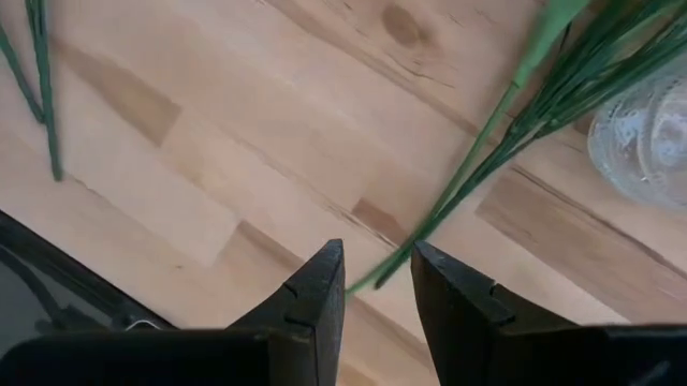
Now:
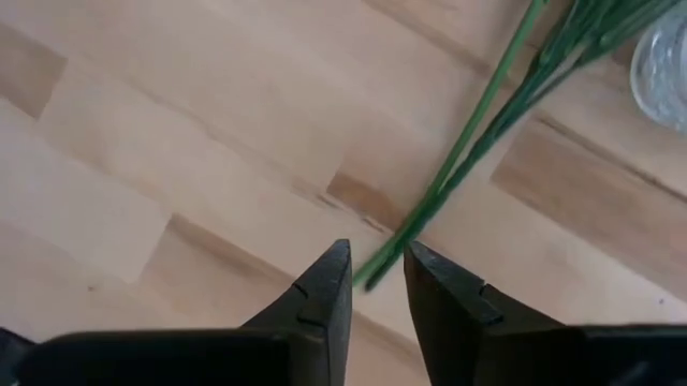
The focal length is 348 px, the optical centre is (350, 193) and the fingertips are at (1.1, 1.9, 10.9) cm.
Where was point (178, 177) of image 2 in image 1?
[246, 193]
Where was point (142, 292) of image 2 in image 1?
[215, 273]
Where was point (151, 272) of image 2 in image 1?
[222, 260]
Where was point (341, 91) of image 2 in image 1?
[366, 140]
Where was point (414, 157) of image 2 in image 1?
[417, 192]
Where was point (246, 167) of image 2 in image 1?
[294, 190]
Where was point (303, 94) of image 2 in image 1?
[337, 141]
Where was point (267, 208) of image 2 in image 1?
[308, 221]
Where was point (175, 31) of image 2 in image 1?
[252, 92]
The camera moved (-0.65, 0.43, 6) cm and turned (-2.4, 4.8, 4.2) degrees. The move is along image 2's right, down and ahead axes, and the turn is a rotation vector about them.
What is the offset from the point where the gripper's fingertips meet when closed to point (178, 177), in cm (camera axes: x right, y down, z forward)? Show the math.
In image 1: (246, 193)
Lens distortion: small
Corrected for the turn = (246, 193) rotated by (2.4, -4.8, -4.2) degrees = (213, 187)
Shift in x = 213 − 178 = 35 px
Pixels from centre = 213 − 350 = -137 px
Depth = (focal length × move right − pixels from centre × move ahead) ÷ shift = (348 × (-0.65) − (-137) × 6) ÷ 35 = (-226.2 − (-822)) ÷ 35 = 595.8 ÷ 35 = 17.0 cm
Right of the camera = (x − centre x) × depth ÷ focal length = (178 − 350) × 17.0 ÷ 348 = -8.4 cm
Down from the camera = (y − centre y) × depth ÷ focal length = (177 − 193) × 17.0 ÷ 348 = -0.8 cm
Offset = (right, down, depth) − fingertips = (-8.4, -0.8, 17.0) − (1.1, 1.9, 10.9) = (-9.5, -2.7, 6.1) cm
Is that point where the fingertips would close? no
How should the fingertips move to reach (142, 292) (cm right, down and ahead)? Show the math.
In image 1: (215, 273)
Lens distortion: small
Corrected for the turn = (215, 273) rotated by (2.4, -4.8, -4.2) degrees = (188, 271)
Shift in x = 188 − 142 = 46 px
Pixels from centre = 188 − 350 = -162 px
Depth = (focal length × move right − pixels from centre × move ahead) ÷ shift = (348 × (-0.65) − (-162) × 6) ÷ 46 = (-226.2 − (-972)) ÷ 46 = 745.8 ÷ 46 = 16.2 cm
Right of the camera = (x − centre x) × depth ÷ focal length = (142 − 350) × 16.2 ÷ 348 = -9.7 cm
Down from the camera = (y − centre y) × depth ÷ focal length = (292 − 193) × 16.2 ÷ 348 = 4.6 cm
Offset = (right, down, depth) − fingertips = (-9.7, 4.6, 16.2) − (1.1, 1.9, 10.9) = (-10.8, 2.7, 5.3) cm
Is that point where the fingertips would close? no
